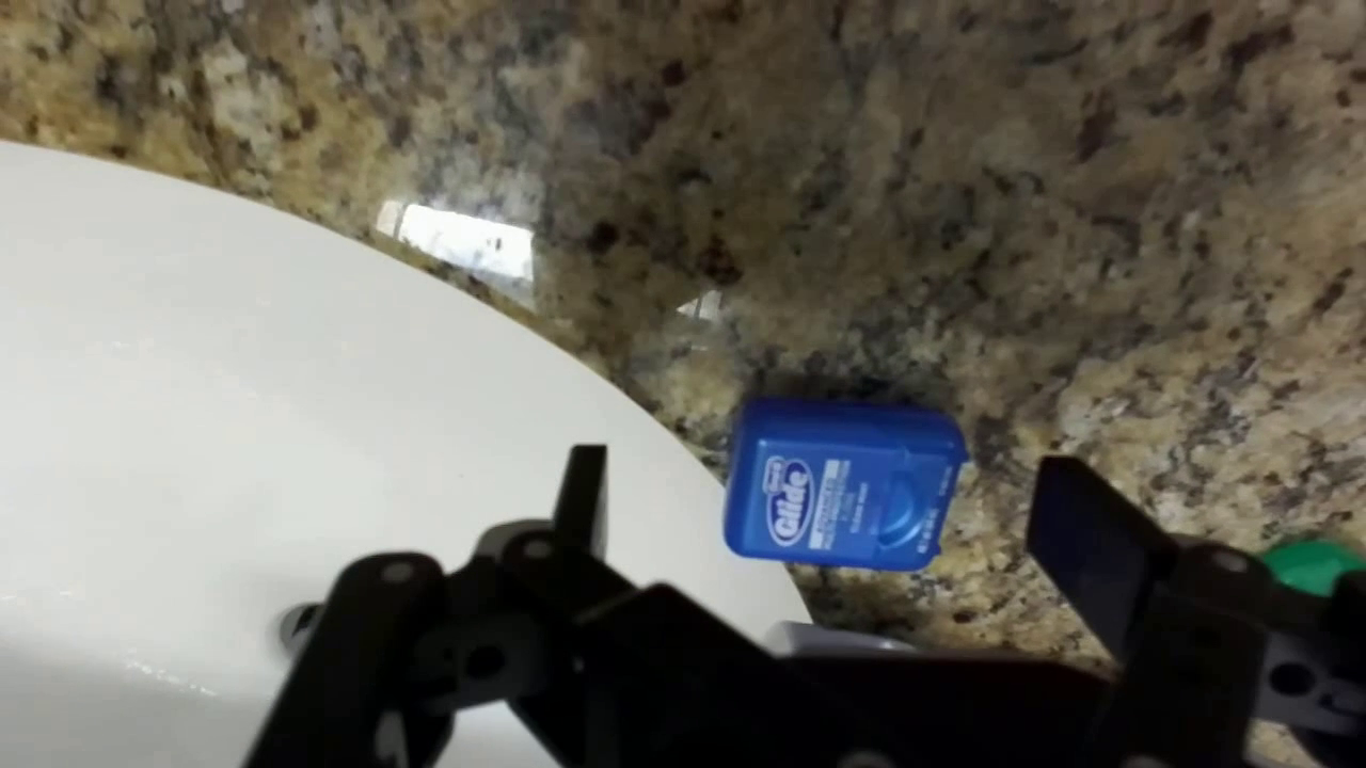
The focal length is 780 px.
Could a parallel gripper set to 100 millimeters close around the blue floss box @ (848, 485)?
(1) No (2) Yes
(2) Yes
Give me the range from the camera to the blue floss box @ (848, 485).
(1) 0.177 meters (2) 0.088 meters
(1) 0.177 meters
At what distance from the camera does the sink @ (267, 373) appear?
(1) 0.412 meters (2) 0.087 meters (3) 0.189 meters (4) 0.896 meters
(3) 0.189 meters
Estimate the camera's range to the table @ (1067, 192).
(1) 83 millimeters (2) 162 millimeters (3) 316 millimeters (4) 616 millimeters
(2) 162 millimeters
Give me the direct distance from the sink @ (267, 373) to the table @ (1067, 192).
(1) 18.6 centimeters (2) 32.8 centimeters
(1) 18.6 centimeters
